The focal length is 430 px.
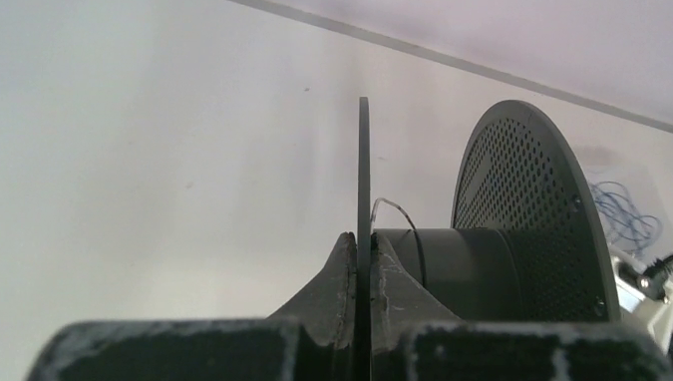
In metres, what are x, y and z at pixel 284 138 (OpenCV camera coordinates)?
(-0.058, -0.060, 0.500)

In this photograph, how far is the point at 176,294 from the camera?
0.41 meters

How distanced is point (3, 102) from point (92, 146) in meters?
0.09

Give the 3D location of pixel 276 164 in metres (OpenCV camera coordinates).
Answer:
(-0.065, -0.029, 0.484)

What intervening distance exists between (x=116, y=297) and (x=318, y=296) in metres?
0.36

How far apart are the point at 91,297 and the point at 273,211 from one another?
17.9cm

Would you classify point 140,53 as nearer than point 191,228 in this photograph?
No

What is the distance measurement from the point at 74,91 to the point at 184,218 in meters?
0.17

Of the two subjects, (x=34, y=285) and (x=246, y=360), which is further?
(x=34, y=285)

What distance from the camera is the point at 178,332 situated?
0.04 meters

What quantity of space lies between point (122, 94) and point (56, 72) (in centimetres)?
6.2

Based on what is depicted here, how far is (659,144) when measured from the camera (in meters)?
0.72

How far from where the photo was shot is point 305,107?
52.3 centimetres

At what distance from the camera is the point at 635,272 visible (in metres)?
0.22

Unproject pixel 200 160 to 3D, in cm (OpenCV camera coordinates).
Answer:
(-14.1, -3.2, 46.0)

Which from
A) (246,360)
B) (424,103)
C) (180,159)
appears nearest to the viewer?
(246,360)

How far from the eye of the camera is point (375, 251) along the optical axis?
0.12 metres

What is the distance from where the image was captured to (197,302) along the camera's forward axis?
40.9 cm

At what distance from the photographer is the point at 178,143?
1.511ft

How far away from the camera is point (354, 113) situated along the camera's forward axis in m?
0.54

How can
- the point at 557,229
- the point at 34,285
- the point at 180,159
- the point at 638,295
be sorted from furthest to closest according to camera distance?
1. the point at 180,159
2. the point at 34,285
3. the point at 638,295
4. the point at 557,229

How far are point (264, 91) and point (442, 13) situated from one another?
0.27m

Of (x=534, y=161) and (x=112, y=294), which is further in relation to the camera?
(x=112, y=294)
